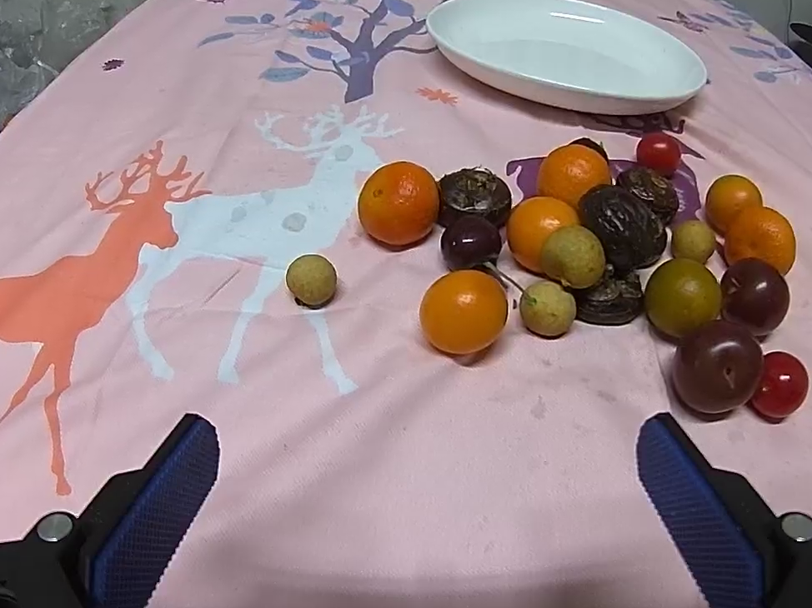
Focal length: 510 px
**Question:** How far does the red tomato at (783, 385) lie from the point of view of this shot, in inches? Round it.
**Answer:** 7 inches

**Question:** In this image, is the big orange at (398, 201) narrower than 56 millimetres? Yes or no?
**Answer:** yes

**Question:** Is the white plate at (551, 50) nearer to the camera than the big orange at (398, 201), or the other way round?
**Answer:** the big orange

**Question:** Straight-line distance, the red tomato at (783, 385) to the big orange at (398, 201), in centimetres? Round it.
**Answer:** 20 centimetres

